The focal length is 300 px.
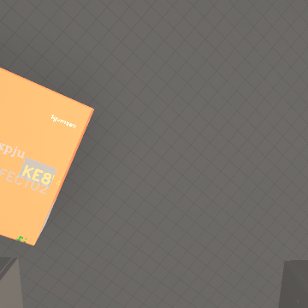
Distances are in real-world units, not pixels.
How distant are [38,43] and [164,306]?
0.207m

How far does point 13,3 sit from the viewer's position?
0.602 feet

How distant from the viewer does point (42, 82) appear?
19.2 centimetres

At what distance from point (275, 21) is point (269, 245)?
0.170 meters

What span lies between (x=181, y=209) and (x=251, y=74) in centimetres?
11.0

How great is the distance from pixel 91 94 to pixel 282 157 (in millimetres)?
149

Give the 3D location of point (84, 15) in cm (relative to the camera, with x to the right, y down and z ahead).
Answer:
(-4.5, -8.9, 19.1)

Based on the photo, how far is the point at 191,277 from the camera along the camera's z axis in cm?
22.7

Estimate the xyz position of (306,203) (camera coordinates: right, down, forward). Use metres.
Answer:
(0.122, 0.040, 0.236)

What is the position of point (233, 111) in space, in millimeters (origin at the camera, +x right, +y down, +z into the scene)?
(58, -31, 216)

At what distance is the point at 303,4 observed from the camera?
0.703 ft

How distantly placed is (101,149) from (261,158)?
0.392ft

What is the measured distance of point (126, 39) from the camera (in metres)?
0.197

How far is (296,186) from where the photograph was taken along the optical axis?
0.232 meters

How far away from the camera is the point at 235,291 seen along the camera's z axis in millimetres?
235

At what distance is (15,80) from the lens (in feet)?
0.513

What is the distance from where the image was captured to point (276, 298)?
0.243 m
